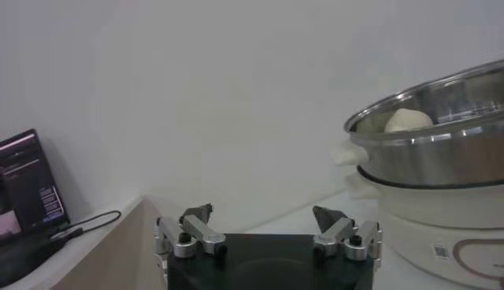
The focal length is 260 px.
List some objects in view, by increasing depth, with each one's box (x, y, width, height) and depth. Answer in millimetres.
- stainless steel steamer pot: [344, 60, 160, 128]; 268 mm
- white electric cooker: [333, 60, 171, 229]; 289 mm
- black laptop: [0, 129, 69, 126]; 638 mm

